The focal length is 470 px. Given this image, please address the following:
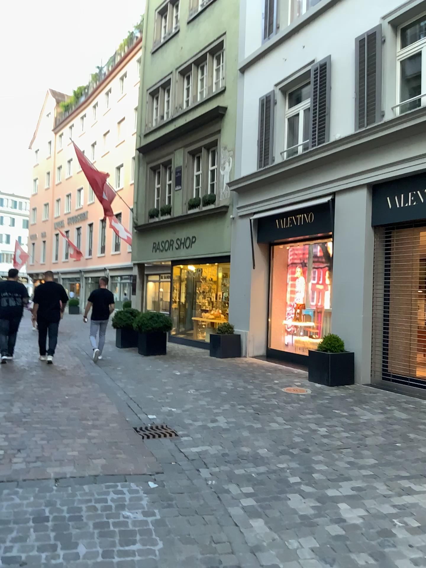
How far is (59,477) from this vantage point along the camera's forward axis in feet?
10.8

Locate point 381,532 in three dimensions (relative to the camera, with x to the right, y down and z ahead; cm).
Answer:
(98, 147, 272)

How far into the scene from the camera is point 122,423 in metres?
4.71

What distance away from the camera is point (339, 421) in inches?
195

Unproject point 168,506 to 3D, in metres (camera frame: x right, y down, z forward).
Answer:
(-0.27, 1.43, 2.95)

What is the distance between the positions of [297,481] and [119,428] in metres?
1.89

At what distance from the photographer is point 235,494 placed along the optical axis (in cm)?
316

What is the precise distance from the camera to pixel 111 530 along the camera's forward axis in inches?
102

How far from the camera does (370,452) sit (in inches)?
161

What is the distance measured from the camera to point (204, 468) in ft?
11.9

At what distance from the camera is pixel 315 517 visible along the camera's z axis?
2887 millimetres

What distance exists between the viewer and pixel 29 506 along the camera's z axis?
2.81 metres

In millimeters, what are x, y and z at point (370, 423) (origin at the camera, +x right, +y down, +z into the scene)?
(1646, 1516, 4898)

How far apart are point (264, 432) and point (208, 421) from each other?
0.63 metres
